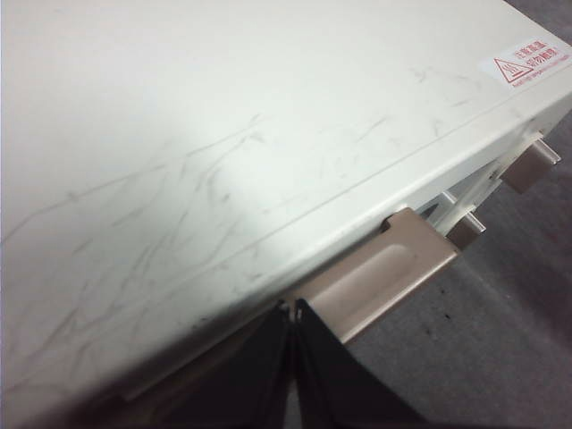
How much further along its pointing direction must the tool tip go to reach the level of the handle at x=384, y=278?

0.5 inches

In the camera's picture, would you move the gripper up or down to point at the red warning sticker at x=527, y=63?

Up

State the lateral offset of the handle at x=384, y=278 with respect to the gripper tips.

1.3 inches to the right

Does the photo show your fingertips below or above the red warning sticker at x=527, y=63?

Below

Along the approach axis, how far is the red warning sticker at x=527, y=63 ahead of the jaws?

4.1 inches

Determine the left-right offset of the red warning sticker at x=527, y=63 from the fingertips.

4.7 inches to the right

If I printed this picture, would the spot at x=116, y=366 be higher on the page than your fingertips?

No

